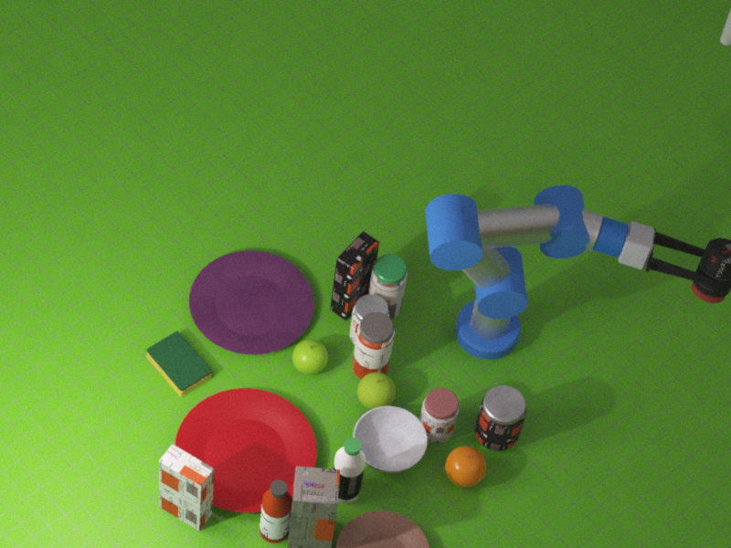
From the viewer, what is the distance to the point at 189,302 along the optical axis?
385.0 cm

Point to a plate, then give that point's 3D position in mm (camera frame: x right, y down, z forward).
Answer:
[251,302], at (-223, 57, 3878)

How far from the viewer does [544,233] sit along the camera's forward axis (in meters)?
3.685

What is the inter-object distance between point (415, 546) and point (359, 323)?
0.451m

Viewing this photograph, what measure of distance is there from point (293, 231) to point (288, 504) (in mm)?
696

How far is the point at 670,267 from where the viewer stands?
371.3 cm

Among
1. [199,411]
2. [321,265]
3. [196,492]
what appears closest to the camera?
[196,492]

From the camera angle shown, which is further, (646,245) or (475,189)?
(475,189)

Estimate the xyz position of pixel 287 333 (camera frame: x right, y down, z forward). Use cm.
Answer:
(-15.2, 11.6, 383.5)

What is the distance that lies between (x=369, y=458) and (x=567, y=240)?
55.3 cm

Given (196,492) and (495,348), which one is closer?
(196,492)

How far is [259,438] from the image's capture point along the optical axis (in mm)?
3707

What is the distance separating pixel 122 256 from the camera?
12.857 ft

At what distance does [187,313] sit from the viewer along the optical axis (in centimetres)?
385.6

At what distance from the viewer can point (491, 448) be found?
3733mm

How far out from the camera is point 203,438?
3694 mm

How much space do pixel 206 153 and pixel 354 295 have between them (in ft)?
1.613

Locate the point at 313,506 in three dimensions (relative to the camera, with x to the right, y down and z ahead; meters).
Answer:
(-0.090, 0.405, 3.440)

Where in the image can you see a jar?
(389, 281)
